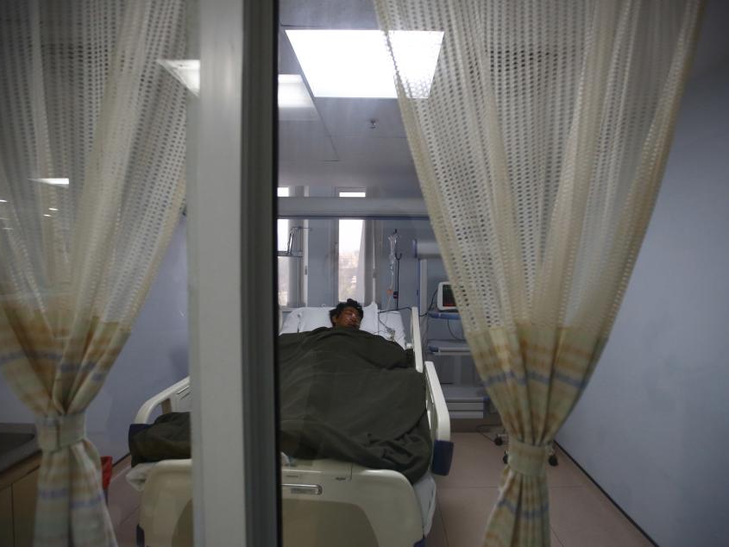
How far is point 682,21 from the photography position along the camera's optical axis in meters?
0.61

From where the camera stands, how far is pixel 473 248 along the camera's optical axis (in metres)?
0.66

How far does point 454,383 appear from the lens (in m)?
2.30

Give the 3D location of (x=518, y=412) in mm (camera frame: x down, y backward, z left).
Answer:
(266, -659, -294)

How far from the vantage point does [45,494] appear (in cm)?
82

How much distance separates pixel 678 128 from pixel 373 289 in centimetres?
196

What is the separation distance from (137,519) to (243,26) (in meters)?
1.38

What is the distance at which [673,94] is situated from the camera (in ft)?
1.98

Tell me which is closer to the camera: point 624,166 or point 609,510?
point 624,166

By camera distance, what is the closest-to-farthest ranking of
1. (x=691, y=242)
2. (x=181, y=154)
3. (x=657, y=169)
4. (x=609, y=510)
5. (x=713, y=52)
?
(x=657, y=169) → (x=181, y=154) → (x=713, y=52) → (x=691, y=242) → (x=609, y=510)

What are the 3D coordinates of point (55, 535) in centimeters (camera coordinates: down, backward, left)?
(59, -82, 69)

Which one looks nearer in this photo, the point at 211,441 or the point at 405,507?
the point at 211,441

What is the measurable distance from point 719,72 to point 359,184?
67.2 inches

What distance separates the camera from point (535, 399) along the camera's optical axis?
65 centimetres

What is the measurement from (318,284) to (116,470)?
5.07 feet

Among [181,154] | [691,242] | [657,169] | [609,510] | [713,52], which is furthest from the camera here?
[609,510]

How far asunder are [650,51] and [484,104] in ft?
1.02

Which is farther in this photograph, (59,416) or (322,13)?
(322,13)

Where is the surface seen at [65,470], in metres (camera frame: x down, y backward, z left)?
(0.45, -0.84, 0.68)

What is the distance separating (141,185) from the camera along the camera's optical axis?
798 mm

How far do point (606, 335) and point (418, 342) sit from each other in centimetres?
164

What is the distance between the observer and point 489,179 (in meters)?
0.65

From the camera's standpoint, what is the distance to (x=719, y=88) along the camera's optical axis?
104 centimetres
